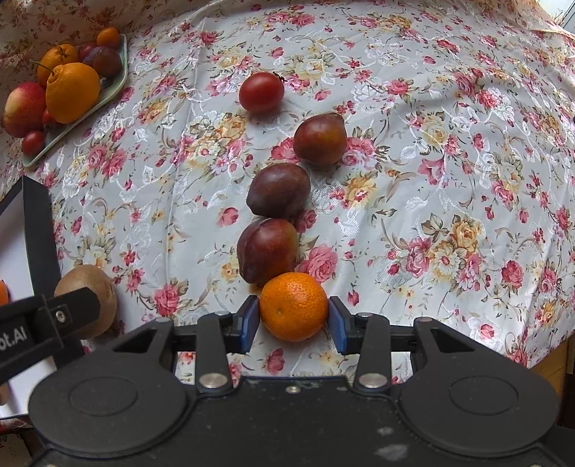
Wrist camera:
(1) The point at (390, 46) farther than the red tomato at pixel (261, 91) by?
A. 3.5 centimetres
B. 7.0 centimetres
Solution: A
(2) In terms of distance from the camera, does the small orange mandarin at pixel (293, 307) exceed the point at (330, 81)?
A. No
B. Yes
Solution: A
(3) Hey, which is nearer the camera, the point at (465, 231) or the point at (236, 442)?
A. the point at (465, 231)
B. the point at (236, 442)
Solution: B
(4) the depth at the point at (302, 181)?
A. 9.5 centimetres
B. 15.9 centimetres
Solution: B
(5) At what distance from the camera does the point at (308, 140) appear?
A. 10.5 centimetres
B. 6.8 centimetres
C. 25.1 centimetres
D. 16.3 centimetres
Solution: D
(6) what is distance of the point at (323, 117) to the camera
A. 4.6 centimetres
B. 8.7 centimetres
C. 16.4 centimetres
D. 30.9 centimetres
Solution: C
